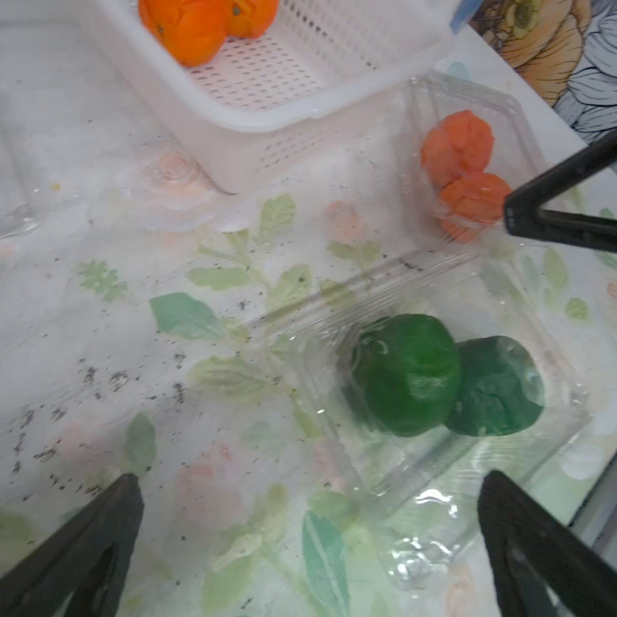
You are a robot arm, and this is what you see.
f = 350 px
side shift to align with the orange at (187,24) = left by 11 centimeters
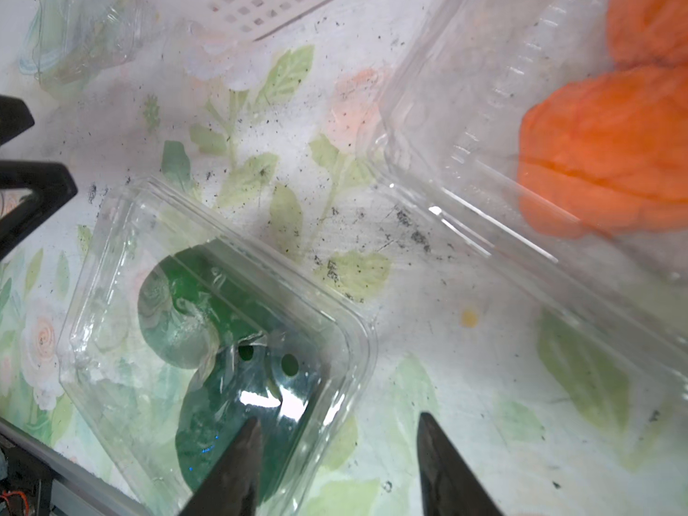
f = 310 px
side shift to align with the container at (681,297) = right by 13 centimeters
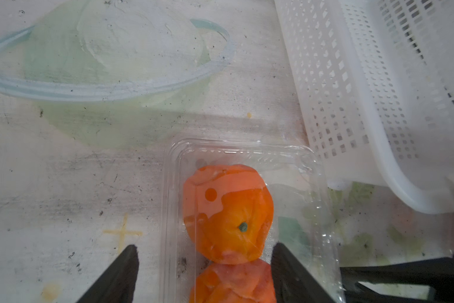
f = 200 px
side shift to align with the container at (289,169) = right by 9 centimeters
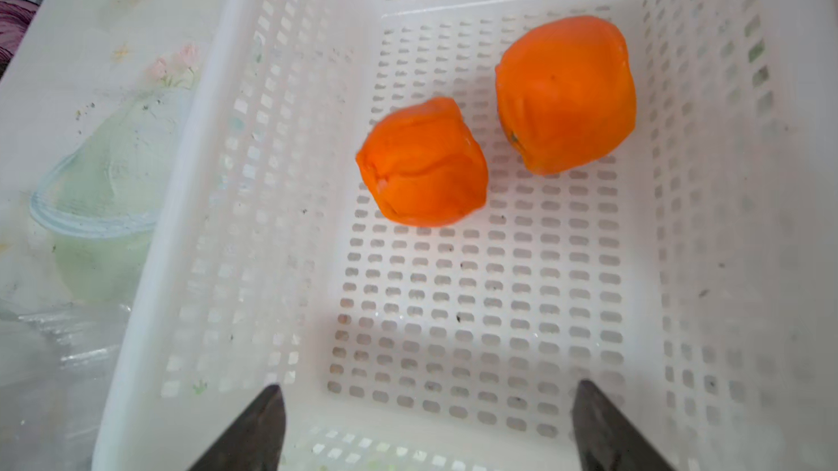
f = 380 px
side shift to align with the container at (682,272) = right by 13 centimeters
